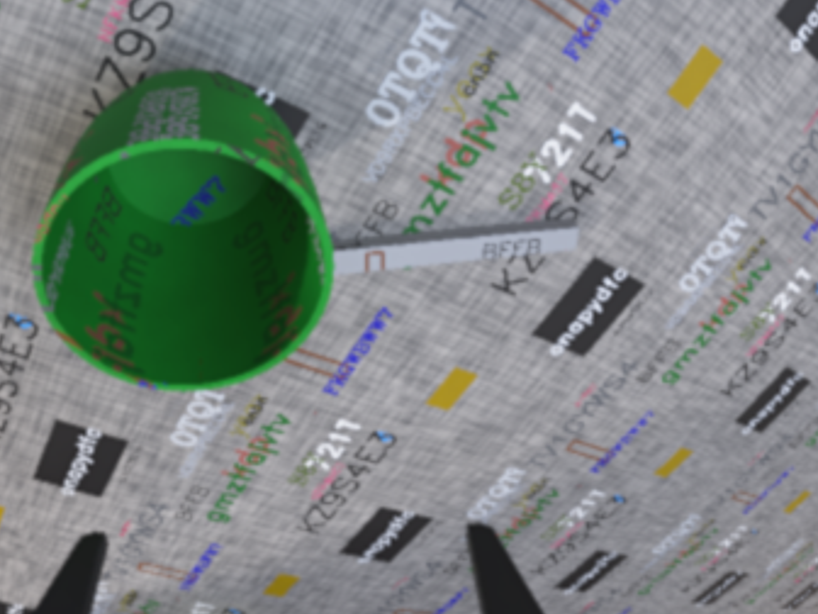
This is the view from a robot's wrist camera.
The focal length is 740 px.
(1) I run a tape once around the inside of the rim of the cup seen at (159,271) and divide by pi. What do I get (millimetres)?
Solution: 71 mm
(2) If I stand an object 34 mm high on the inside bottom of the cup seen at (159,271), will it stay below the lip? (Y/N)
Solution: Y
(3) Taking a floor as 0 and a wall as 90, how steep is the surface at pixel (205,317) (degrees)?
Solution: 87°
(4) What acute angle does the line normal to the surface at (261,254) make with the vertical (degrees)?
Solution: 82°
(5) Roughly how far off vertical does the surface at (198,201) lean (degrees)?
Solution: 90°
